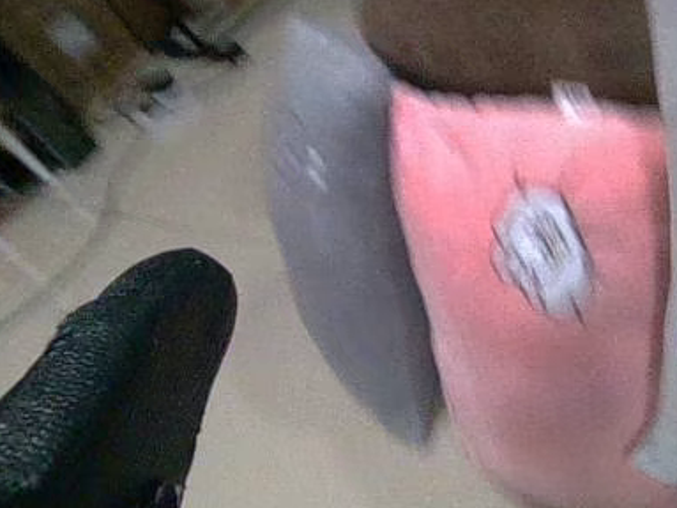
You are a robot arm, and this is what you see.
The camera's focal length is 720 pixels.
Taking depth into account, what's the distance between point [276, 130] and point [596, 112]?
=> 34.0 centimeters.
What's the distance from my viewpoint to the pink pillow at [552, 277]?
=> 44.6 centimeters.
